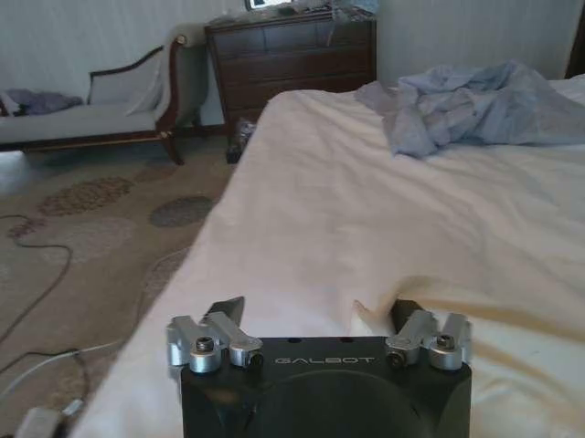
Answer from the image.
the spot at (420,90) distance from viewpoint:
81 cm.
the spot at (110,233) compared to the spot at (65,152), nearer:
The spot at (110,233).
front-most of the spot at (75,45), the spot at (327,213):
The spot at (327,213).
the spot at (228,130) depth from viewpoint:
278 cm.
d(the spot at (75,45), the spot at (327,213)):
345 cm.
distance camera to the spot at (443,92):
79 cm.
